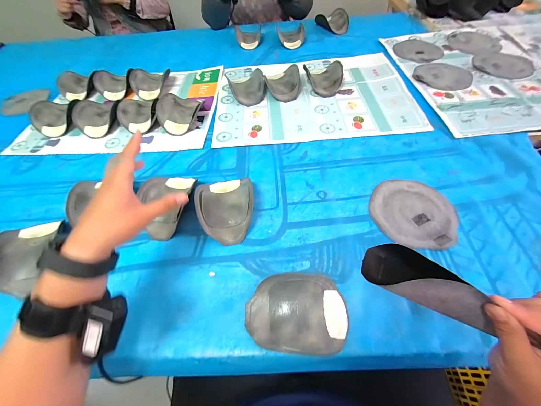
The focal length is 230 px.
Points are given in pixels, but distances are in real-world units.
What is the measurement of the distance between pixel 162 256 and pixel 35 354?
8.03 inches

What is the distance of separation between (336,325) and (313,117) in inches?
19.54

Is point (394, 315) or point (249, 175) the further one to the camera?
point (249, 175)

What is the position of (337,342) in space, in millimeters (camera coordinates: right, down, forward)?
(90, 187, 308)

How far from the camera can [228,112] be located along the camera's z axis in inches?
25.61

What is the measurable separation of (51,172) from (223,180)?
0.460m

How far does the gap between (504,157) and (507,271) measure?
28.5 cm

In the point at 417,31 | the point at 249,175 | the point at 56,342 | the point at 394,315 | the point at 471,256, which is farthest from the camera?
the point at 417,31

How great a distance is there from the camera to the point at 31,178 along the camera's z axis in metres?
0.576

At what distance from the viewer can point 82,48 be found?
1.017 meters

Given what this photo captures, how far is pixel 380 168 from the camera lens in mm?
503

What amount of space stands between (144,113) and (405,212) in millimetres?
726

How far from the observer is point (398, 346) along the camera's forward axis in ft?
1.038

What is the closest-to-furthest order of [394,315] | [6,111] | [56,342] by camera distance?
[56,342], [394,315], [6,111]

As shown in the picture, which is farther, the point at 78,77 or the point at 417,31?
the point at 417,31

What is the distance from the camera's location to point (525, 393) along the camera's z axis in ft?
0.659

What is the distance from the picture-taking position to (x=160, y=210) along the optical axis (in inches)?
10.96

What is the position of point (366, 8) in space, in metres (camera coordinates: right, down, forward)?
(0.693, -1.402, 1.656)

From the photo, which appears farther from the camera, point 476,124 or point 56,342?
point 476,124

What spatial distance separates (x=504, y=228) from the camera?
1.343 feet

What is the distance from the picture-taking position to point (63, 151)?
63.6cm

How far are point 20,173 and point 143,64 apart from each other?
58.3 centimetres

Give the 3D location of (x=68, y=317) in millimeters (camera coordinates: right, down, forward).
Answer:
(-204, 116, 233)
